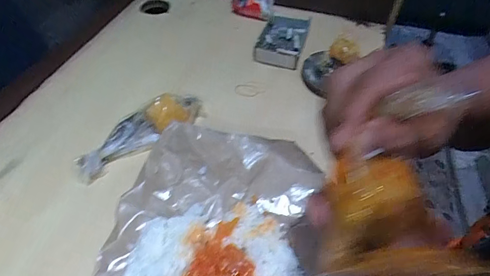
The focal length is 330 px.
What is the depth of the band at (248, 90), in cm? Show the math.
Edge pixels: (234, 89), (265, 89)
True span: about 5.2 cm
Apparent span = 265 - 234 = 31 px
Depth = focal length * true span / apparent span = 330 * 5.2 / 31 = 55.4 cm
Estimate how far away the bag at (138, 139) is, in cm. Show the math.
Edge pixels: (78, 174), (198, 98)
True span: about 19.5 cm
Apparent span = sqrt((198 - 78)^2 + (174 - 98)^2) = 142 px
Depth = focal length * true span / apparent span = 330 * 19.5 / 142 = 45.3 cm
